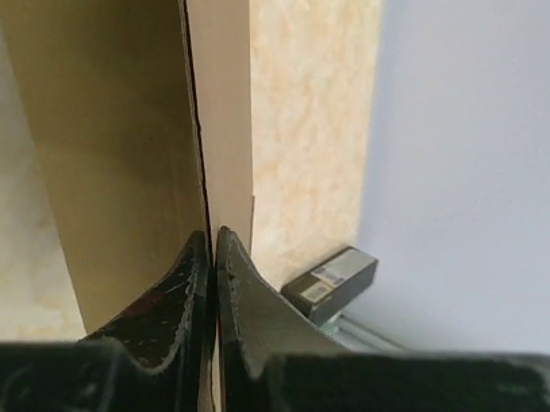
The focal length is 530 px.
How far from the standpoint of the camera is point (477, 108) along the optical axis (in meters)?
0.617

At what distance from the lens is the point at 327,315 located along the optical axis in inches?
25.86

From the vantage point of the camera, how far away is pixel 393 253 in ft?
2.650

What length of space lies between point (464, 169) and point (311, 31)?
0.966 feet

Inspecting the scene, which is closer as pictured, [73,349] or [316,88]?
[73,349]

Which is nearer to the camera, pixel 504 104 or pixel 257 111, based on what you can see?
pixel 257 111

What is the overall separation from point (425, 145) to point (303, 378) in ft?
2.231

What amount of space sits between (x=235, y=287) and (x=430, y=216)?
672 millimetres

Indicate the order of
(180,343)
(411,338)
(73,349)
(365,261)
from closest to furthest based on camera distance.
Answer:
(73,349)
(180,343)
(365,261)
(411,338)

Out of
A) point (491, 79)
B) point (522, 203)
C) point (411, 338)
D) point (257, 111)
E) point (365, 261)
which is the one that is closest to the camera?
point (257, 111)

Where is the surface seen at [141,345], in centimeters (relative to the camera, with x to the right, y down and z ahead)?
(-1.8, 1.9, 7.3)

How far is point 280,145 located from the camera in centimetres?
51.1

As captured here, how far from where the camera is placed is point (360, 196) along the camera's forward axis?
754mm

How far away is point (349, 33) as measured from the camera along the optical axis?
548 mm

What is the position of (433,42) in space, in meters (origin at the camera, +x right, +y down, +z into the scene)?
(0.179, -0.186, 0.605)

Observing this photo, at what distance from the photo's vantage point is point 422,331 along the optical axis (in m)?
0.860

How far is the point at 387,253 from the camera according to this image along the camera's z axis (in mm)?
817

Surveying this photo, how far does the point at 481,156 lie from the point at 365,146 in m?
0.139

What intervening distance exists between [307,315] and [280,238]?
0.100 meters

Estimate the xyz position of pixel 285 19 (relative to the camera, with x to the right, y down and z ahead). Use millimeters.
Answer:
(9, -158, 441)

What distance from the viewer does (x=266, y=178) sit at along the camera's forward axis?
51.2 centimetres

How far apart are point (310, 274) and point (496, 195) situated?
0.804ft

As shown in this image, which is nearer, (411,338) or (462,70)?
(462,70)
